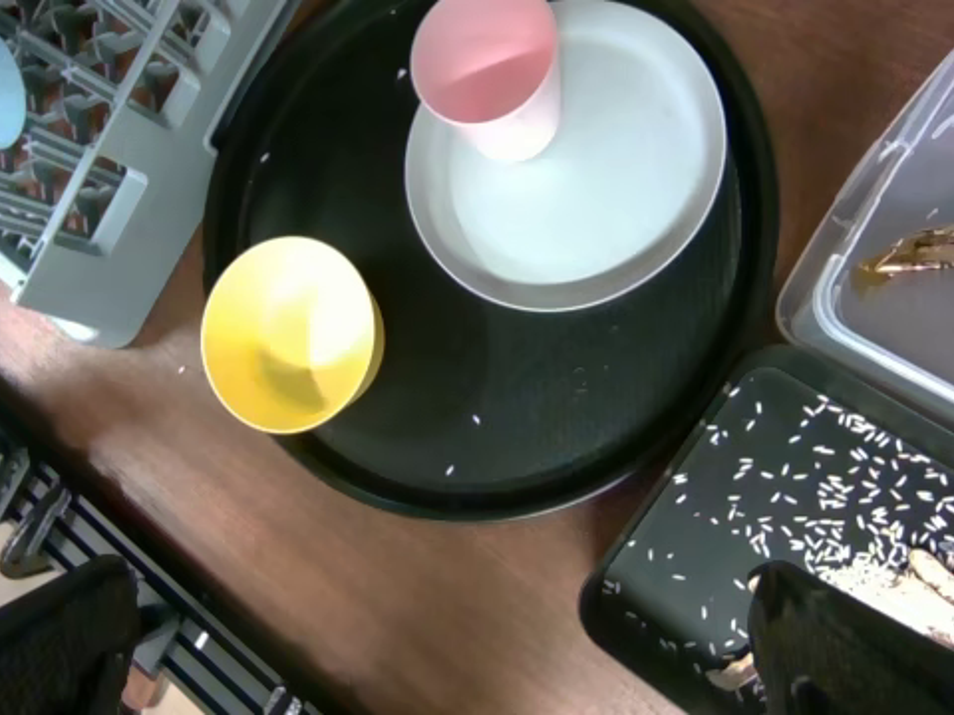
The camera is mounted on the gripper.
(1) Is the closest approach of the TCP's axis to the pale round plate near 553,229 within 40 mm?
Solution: no
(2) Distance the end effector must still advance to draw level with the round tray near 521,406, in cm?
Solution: 27.8 cm
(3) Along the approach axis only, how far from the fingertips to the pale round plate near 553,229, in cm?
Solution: 32.2 cm
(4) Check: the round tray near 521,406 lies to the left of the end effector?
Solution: no
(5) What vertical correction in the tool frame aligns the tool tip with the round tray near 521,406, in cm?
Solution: down by 12.2 cm
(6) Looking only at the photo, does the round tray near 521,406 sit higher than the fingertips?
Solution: yes
